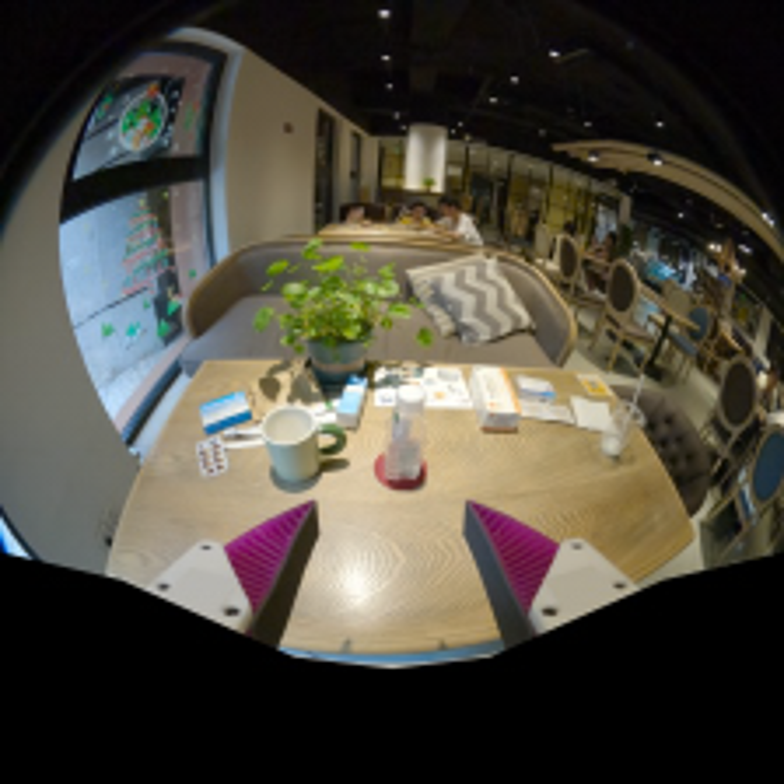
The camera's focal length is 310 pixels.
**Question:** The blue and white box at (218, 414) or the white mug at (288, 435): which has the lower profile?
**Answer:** the blue and white box

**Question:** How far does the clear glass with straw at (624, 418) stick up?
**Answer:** about 0.108 metres

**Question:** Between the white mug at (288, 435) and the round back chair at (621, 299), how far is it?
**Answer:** about 2.679 metres

